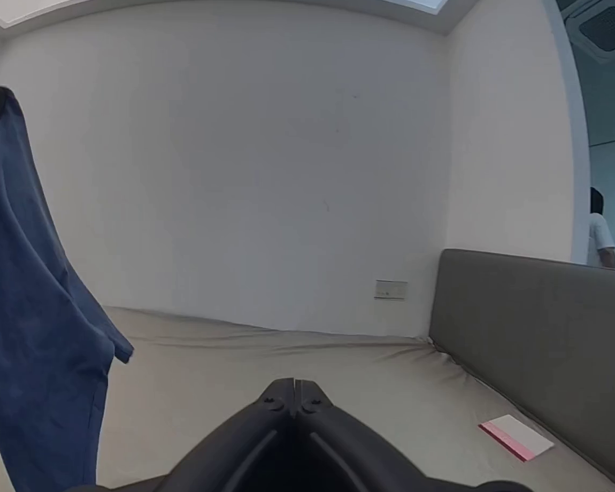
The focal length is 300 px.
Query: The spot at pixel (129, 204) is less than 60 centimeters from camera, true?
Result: No
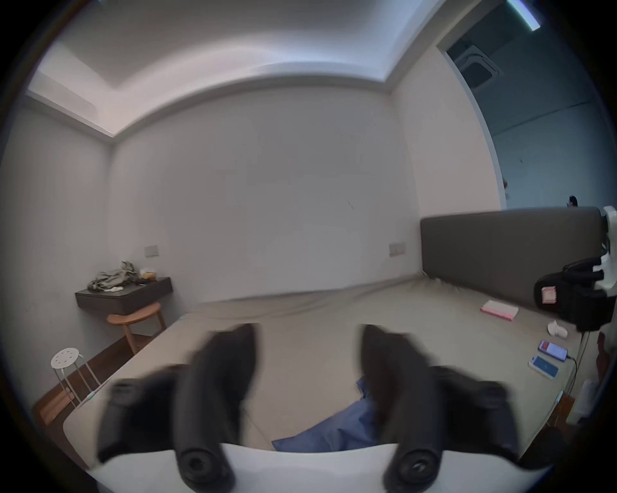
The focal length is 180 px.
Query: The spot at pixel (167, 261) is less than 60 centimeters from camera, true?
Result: No
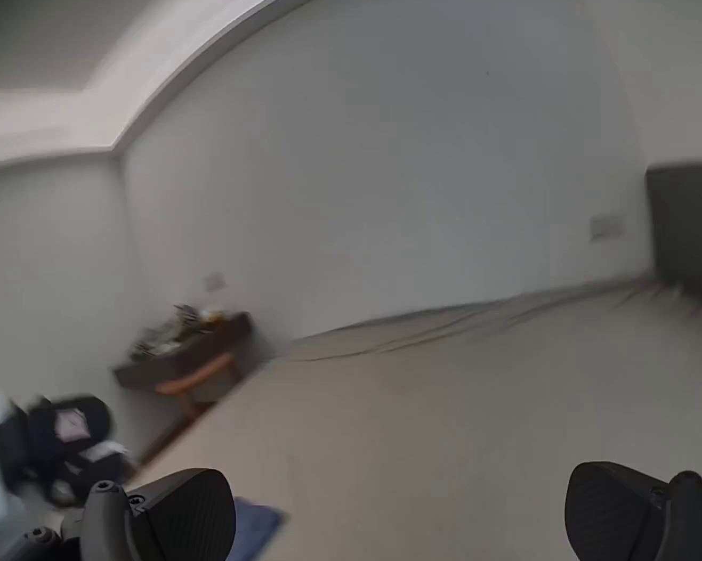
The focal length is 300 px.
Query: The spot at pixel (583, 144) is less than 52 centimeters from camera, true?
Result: No
